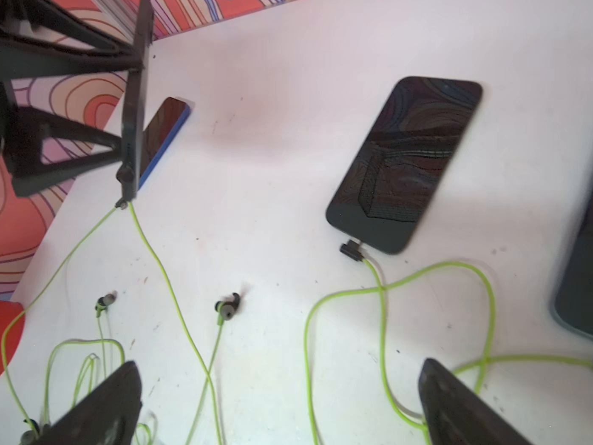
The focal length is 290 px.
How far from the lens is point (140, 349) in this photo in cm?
29.7

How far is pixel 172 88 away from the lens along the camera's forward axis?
1.562 ft

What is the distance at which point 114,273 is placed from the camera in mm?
360

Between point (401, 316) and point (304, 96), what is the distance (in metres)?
0.241

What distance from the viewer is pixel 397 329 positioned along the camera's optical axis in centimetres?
20.6

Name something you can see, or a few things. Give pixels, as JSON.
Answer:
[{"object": "yellow-green earphone cable", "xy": [161, 266]}]

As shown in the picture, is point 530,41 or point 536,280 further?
point 530,41

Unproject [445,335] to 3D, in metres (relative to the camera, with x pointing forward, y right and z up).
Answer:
(0.194, 0.096, -0.068)

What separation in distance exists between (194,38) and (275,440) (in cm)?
57.6

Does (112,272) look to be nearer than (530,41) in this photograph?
No

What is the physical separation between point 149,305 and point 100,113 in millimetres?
465

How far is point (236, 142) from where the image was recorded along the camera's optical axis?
1.152ft

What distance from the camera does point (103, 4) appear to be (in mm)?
544

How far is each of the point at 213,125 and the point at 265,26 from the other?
0.171 m

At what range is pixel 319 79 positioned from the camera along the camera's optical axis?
32.9 centimetres

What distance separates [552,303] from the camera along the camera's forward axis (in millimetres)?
178

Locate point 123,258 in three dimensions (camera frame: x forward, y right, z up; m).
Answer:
(0.363, -0.227, -0.044)
